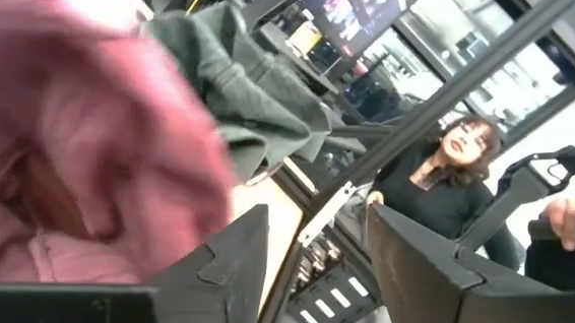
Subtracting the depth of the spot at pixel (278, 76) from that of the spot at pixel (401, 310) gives -28.4 cm.
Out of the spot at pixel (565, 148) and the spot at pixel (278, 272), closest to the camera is the spot at pixel (278, 272).
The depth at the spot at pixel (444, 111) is 57.0 cm.
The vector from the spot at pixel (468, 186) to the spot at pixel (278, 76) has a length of 108.8 cm.
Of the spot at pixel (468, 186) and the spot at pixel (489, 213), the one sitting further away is the spot at pixel (468, 186).
